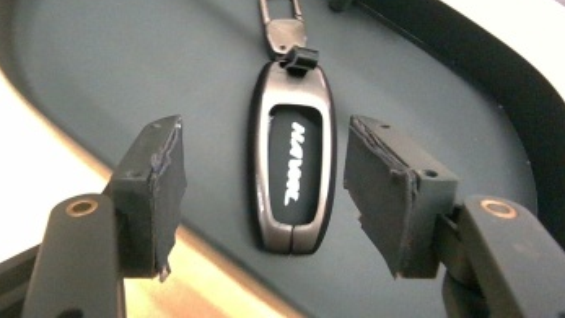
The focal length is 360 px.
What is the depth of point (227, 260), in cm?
16.0
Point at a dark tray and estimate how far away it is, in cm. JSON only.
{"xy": [124, 28], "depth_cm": 18.6}
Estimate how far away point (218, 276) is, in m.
0.158
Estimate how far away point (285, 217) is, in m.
0.154
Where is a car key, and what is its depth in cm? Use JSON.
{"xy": [292, 118], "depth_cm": 16.6}
